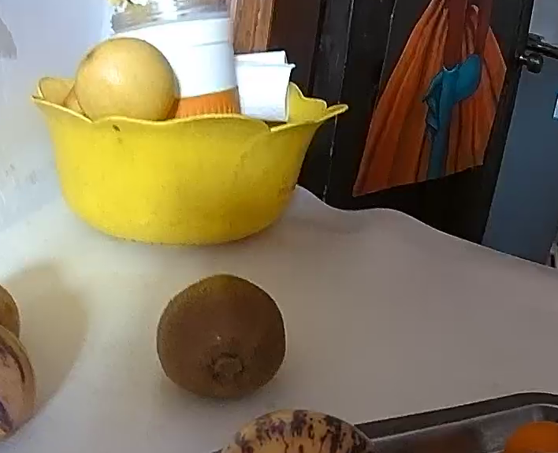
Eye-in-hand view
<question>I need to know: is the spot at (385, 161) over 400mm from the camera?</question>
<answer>Yes</answer>
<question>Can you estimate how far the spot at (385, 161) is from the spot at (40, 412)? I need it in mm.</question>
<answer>Roughly 736mm</answer>
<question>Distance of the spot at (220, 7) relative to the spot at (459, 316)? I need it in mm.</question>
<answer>Roughly 249mm</answer>
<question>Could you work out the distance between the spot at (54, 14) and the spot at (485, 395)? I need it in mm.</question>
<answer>Roughly 391mm</answer>
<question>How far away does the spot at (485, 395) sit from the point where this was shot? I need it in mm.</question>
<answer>Roughly 274mm</answer>
